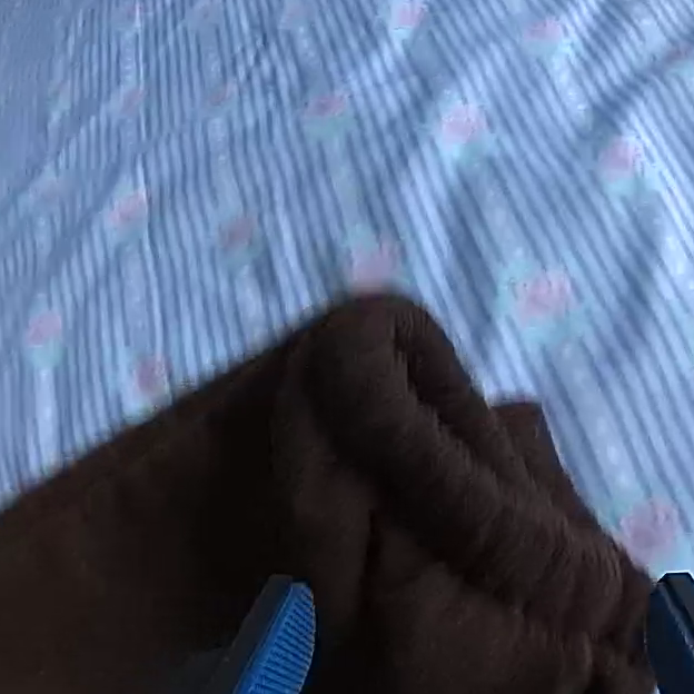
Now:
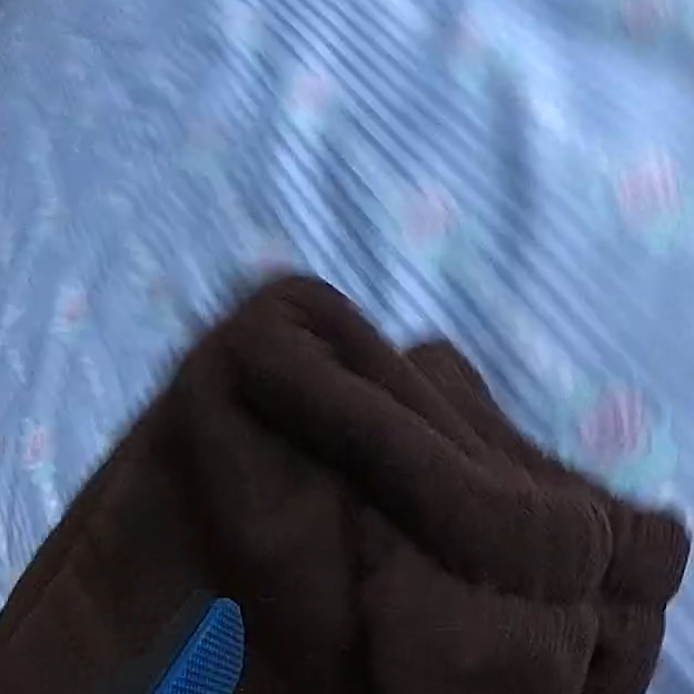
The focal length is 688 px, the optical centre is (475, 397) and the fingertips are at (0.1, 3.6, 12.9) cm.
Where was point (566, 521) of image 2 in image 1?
[590, 566]
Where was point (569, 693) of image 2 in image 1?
out of view
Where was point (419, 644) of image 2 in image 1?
[444, 655]
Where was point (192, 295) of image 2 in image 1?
[276, 256]
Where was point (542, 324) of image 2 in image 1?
[618, 428]
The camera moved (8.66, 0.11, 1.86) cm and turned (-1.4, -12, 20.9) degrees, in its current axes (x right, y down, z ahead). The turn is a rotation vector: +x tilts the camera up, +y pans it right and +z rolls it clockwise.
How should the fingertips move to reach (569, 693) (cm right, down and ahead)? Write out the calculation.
Same point in image 1: out of view, so can't triangulate
Estimated depth ≈ 17.3 cm
Right of the camera ≈ 2.6 cm
Down from the camera ≈ 8.0 cm
From the fingertips = (right, down, depth) − fingertips = (2.6, 8.0, 17.3) − (0.1, 3.6, 12.9) = (2.5, 4.4, 4.4) cm
If I closed now, would that point be between the fingertips? no
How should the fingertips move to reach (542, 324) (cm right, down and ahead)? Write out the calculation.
Same point in image 1: (618, 428)
Lens distortion: small
Corrected for the turn = (618, 428) rotated by (1.4, 12, -20.9) degrees = (773, 329)
Parallax in x = 773 − 542 = 231 px
Pixels from centre = 773 − 475 = 298 px
Depth = (focal length × move right − pixels from centre × move ahead) ÷ parallax = (688 × 8.66 − 298 × 1.86) ÷ 231 = (5958.08 − 554.28) ÷ 231 = 5403.8 ÷ 231 = 23.4 cm
Right of the camera = (x − centre x) × depth ÷ focal length = (542 − 475) × 23.4 ÷ 688 = 2.3 cm
Down from the camera = (y − centre y) × depth ÷ focal length = (324 − 397) × 23.4 ÷ 688 = -2.5 cm
From the fingertips = (right, down, depth) − fingertips = (2.3, -2.5, 23.4) − (0.1, 3.6, 12.9) = (2.2, -6.1, 10.5) cm
If I closed now, would that point be between the fingertips? no
